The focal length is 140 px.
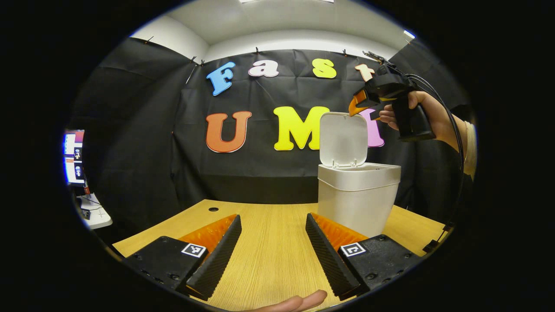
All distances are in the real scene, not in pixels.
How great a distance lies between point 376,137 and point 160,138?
1353 mm

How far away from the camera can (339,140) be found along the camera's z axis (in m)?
0.403

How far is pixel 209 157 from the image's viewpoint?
77.8cm

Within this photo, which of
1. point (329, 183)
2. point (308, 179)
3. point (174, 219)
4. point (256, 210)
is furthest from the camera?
point (308, 179)

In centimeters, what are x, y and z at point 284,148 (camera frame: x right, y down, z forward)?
(4.4, -6.9, 76.3)

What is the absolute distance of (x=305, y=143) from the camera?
2.480 ft

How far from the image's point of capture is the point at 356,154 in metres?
0.406

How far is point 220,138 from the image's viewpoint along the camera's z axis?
30.99 inches

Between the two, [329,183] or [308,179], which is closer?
[329,183]

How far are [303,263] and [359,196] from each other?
0.234 meters

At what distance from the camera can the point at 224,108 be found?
0.799 meters

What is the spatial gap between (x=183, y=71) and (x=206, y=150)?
785mm

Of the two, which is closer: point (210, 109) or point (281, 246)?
point (281, 246)

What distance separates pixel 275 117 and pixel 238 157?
34.8 cm

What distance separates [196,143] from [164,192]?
1.413ft

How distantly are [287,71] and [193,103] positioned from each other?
2.338ft

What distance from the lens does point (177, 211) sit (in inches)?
28.59

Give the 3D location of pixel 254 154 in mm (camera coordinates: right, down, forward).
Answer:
(-121, -35, 773)

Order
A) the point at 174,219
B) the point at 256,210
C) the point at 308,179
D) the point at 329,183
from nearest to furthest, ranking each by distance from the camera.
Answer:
the point at 329,183, the point at 174,219, the point at 256,210, the point at 308,179

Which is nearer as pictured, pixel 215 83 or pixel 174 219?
pixel 174 219

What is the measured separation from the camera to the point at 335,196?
26.0cm

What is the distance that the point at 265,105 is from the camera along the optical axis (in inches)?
31.34

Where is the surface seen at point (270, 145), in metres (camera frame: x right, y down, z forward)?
(-0.033, -0.090, 0.775)
